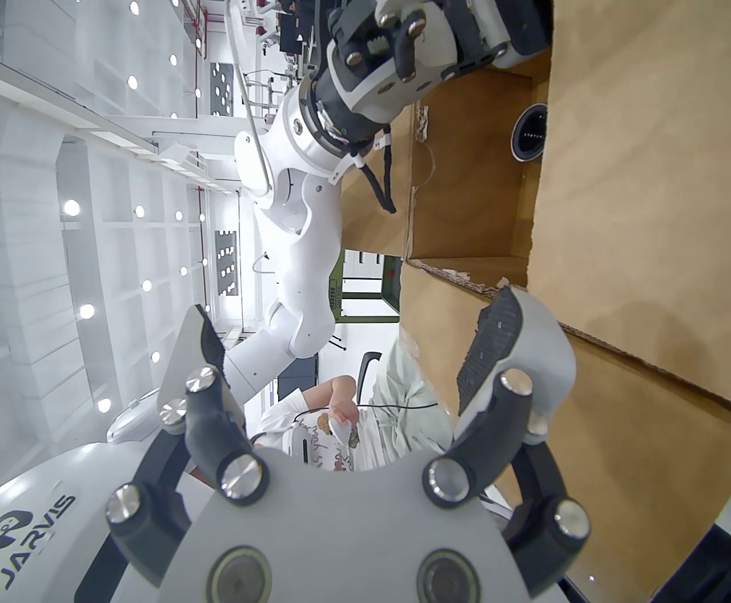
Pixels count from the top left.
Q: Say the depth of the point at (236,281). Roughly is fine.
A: 7.0m.
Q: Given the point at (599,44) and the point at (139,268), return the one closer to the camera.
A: The point at (599,44).
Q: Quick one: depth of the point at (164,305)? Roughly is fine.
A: 5.7m.
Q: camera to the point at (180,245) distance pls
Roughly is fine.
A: 6.2m.
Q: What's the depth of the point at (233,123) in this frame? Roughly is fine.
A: 5.4m.
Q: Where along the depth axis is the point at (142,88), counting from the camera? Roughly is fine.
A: 4.6m.
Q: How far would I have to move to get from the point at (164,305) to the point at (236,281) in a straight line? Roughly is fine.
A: 1.7m.
